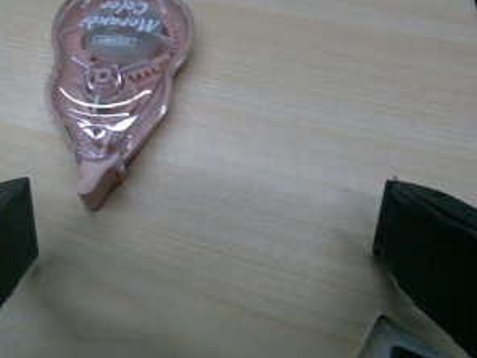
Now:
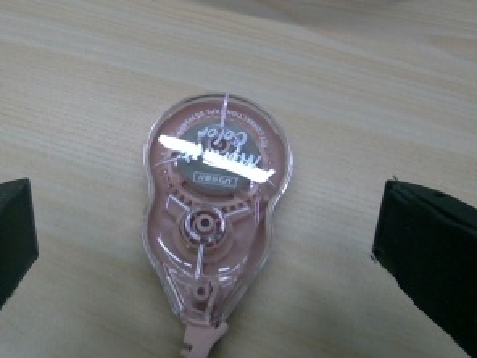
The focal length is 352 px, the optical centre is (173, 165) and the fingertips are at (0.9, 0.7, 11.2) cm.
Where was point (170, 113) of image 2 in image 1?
out of view
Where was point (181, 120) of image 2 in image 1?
out of view
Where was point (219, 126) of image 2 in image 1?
out of view
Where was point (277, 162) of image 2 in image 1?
[178, 27]
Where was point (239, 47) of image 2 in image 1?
out of view
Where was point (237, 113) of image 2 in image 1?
out of view
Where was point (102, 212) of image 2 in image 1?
[15, 92]
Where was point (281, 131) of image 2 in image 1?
[184, 3]
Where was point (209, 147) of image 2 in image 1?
[111, 16]
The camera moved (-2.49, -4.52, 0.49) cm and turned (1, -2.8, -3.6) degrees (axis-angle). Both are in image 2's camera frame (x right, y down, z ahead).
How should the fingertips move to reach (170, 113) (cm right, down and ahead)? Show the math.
Same point in image 1: out of view, so can't triangulate
Depth ≈ 13.0 cm
Right of the camera = (x − centre x) × depth ÷ focal length = (170 − 173) × 13.0 ÷ 352 = -0.1 cm
Down from the camera = (y − centre y) × depth ÷ focal length = (113 − 165) × 13.0 ÷ 352 = -1.9 cm
From the fingertips = (right, down, depth) − fingertips = (-0.1, -1.9, 13.0) − (0.9, 0.7, 11.2) = (-1.0, -2.6, 1.8) cm
If I closed now, would that point be between the fingertips? no
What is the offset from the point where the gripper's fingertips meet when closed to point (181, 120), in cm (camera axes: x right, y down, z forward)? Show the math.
Same point in image 1: out of view, so can't triangulate
Depth ≈ 12.7 cm
Right of the camera = (x − centre x) × depth ÷ focal length = (181 − 173) × 12.7 ÷ 352 = 0.3 cm
Down from the camera = (y − centre y) × depth ÷ focal length = (120 − 165) × 12.7 ÷ 352 = -1.6 cm
From the fingertips = (right, down, depth) − fingertips = (0.3, -1.6, 12.7) − (0.9, 0.7, 11.2) = (-0.6, -2.3, 1.5) cm
If I closed now, would that point be between the fingertips? no
